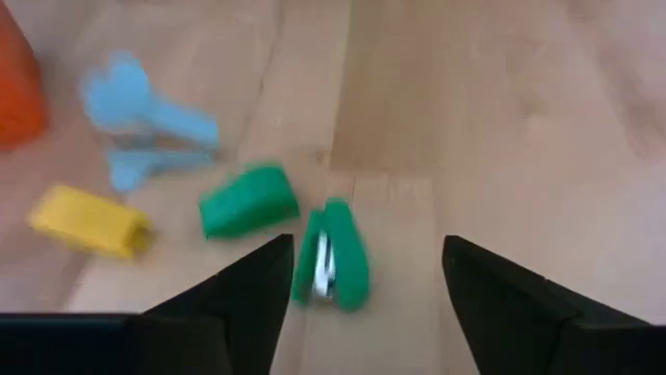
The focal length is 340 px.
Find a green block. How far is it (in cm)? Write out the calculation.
Pixel: (255, 202)
Opposite edges: (201, 217), (289, 186)
Span in pixels = √((289 − 201)² + (217 − 186)²) = 93 px
Physical span ≈ 3.7 cm
Depth = focal length × physical span / span in pixels = 340 × 3.7 / 93 = 13.5 cm
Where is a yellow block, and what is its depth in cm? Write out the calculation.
Pixel: (96, 224)
Opposite edges: (83, 248), (100, 197)
Span in pixels = √((100 − 83)² + (248 − 197)²) = 54 px
Physical span ≈ 2.0 cm
Depth = focal length × physical span / span in pixels = 340 × 2.0 / 54 = 12.6 cm
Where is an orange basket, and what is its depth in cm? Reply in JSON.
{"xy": [22, 98], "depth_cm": 16.3}
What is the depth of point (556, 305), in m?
0.062
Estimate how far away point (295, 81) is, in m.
0.192
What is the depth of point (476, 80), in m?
0.182
